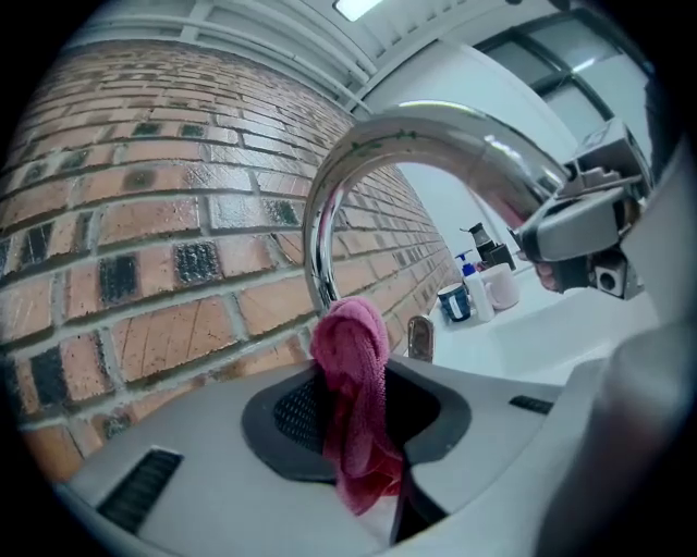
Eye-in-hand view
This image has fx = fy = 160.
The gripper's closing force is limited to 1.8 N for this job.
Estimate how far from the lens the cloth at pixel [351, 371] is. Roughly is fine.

roughly 8 centimetres

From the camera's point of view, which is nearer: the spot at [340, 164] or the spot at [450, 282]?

the spot at [340, 164]

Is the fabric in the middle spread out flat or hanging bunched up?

It is hanging bunched up.

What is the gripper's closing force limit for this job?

The closing force limit is 1.8 N.

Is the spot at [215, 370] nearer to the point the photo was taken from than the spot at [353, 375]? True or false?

false

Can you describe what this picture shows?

A fisheye view shows a pink cloth hanging below a curved shiny metal pipe, next to a brick wall, with a white surface holding cups and bottles in the background.

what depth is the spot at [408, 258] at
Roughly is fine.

roughly 49 centimetres

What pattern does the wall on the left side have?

Brickwork with pale mortar lines

